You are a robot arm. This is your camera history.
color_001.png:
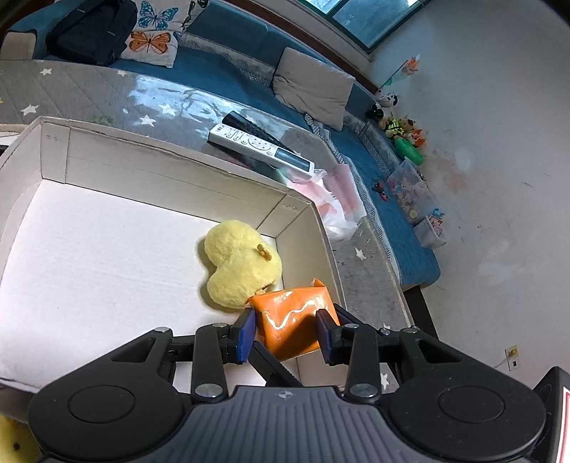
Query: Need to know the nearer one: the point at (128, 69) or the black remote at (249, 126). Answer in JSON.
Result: {"value": "black remote at (249, 126)"}
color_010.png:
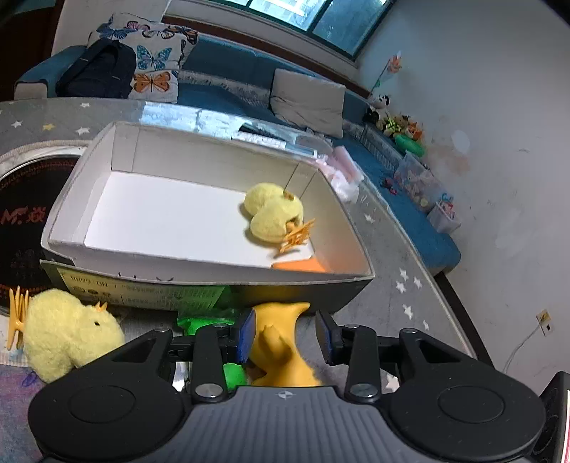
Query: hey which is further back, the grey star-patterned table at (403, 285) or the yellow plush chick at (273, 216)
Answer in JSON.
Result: {"value": "grey star-patterned table"}
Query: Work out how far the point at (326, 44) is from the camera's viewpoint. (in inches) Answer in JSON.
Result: {"value_in": 82.9}
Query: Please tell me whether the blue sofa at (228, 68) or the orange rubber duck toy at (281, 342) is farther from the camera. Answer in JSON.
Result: {"value": "blue sofa"}
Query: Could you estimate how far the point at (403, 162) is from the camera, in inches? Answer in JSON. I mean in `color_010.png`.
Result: {"value_in": 66.8}
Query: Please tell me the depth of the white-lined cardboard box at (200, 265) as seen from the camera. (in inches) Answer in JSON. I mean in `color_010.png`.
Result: {"value_in": 6.4}
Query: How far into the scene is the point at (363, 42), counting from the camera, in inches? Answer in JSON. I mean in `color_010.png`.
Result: {"value_in": 85.6}
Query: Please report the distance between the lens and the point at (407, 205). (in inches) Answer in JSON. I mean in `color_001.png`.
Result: {"value_in": 63.1}
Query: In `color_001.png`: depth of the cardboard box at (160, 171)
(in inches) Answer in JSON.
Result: {"value_in": 7.8}
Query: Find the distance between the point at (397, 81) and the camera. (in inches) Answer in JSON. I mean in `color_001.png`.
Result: {"value_in": 75.7}
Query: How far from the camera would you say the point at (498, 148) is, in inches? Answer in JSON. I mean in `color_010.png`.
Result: {"value_in": 51.2}
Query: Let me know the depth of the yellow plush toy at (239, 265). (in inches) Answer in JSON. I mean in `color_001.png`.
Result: {"value_in": 7.9}
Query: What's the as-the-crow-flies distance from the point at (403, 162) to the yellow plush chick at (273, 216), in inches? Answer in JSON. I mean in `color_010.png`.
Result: {"value_in": 69.2}
